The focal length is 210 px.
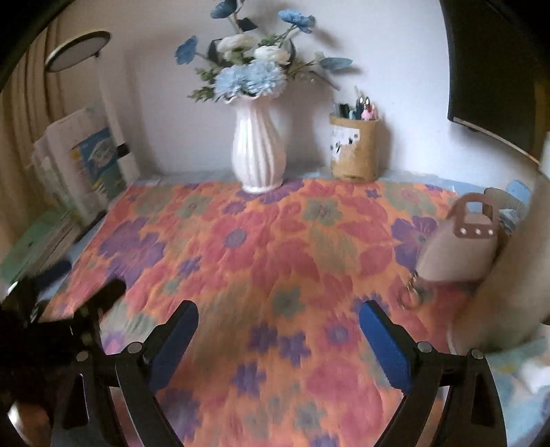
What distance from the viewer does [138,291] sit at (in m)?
0.223

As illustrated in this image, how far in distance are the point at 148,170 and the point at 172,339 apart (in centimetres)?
57.7

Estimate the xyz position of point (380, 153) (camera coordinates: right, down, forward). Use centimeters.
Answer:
(22.3, -19.5, 38.9)

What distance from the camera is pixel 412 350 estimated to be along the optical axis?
62 mm

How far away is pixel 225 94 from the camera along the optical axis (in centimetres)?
24.7

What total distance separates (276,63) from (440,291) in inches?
14.11

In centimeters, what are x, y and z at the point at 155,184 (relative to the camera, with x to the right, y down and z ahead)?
(-28.6, -13.9, 42.5)

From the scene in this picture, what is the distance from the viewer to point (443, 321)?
0.504ft

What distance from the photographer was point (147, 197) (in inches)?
15.65

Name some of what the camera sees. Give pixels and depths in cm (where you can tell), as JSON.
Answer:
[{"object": "tan pen holder", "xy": [354, 151], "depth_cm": 31.9}, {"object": "metal ring", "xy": [411, 296]}, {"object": "beige handbag", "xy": [457, 248], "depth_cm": 15.2}]

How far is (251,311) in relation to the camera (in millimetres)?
197

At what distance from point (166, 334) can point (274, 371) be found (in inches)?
4.36

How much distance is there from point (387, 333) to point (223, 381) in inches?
5.46

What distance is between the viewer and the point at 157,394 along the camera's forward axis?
0.133 metres

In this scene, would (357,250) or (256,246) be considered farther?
(256,246)

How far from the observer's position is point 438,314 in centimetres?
16.1

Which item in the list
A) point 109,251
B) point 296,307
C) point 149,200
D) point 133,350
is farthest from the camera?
point 149,200

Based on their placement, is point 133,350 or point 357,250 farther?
point 357,250
